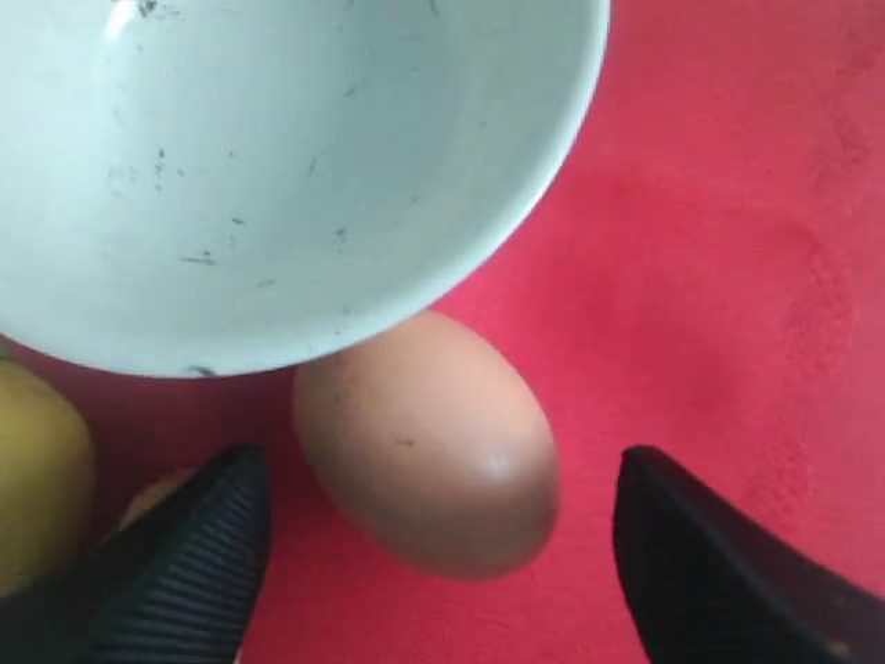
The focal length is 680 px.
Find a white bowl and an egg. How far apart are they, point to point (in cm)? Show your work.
White bowl: pixel (244, 183), depth ≈ 15.2 cm
Egg: pixel (425, 436), depth ≈ 11.2 cm
Offset in the image plane ≈ 6.4 cm
Depth offset = 15.2 - 11.2 = 4.0 cm
Distance = √(offset in the image plane² + depth offset²) = √(6.4² + 4.0²) = 7.5 cm
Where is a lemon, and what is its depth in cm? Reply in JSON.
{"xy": [47, 455], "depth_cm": 11.9}
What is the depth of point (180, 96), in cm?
15.7
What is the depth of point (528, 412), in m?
0.120
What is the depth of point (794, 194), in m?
0.153
